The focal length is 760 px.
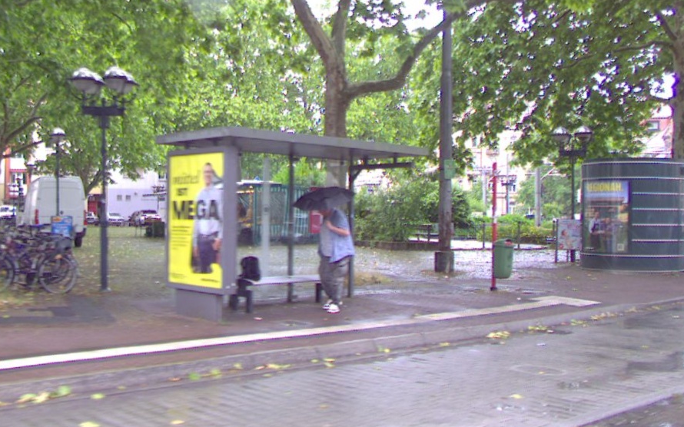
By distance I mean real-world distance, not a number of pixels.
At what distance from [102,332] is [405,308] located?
5.24m

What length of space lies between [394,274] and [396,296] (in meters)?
4.52

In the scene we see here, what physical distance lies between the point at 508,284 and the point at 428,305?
14.3 ft

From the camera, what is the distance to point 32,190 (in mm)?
28019

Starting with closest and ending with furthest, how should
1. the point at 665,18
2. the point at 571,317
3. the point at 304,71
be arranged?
the point at 571,317
the point at 304,71
the point at 665,18

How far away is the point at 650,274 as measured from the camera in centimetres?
2016

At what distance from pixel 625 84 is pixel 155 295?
2732cm

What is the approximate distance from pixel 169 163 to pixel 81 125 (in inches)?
1407

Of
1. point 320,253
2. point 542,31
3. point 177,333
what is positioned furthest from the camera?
point 542,31

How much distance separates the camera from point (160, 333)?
28.3 feet

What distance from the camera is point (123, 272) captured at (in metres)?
17.3

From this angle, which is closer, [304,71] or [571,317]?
[571,317]

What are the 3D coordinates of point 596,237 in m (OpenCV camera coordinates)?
(6.10, 0.58, 20.79)

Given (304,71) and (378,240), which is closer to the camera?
(304,71)

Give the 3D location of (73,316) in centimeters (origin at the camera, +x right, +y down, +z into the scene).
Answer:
(-352, 132, 964)

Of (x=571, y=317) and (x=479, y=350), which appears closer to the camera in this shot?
(x=479, y=350)

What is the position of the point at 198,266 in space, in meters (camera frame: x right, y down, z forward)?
(-1.91, 0.69, 10.09)

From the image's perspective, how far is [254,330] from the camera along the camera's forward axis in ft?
30.2

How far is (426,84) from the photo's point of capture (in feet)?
85.9

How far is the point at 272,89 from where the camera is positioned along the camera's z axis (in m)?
69.5

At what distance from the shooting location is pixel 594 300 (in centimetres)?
1467

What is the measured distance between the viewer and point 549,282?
17525 millimetres

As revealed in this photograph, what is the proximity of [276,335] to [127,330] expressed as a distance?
69.6 inches
